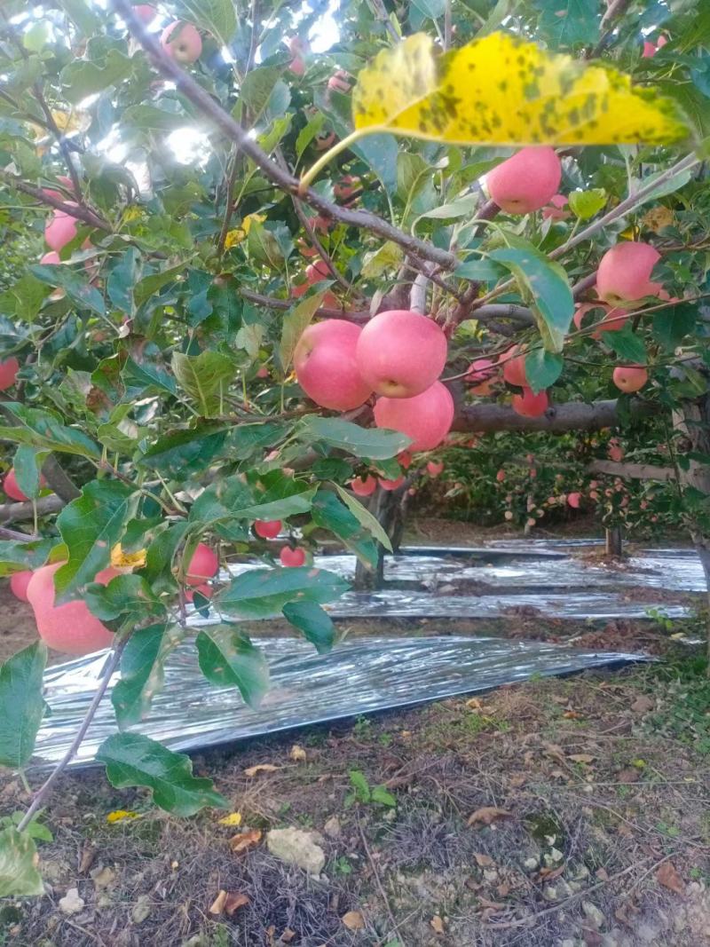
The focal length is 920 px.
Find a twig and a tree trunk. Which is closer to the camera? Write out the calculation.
Twig: at (78, 737), depth ≈ 65.3 cm
Tree trunk: at (393, 528), depth ≈ 307.8 cm
Comparison: 65.3 < 307.8
Answer: twig
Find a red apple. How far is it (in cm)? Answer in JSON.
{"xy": [67, 616], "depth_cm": 75.2}
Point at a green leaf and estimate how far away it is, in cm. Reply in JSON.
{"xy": [157, 774], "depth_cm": 66.6}
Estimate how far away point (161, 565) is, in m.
0.671
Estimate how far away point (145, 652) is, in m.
0.654
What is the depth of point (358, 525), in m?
0.768
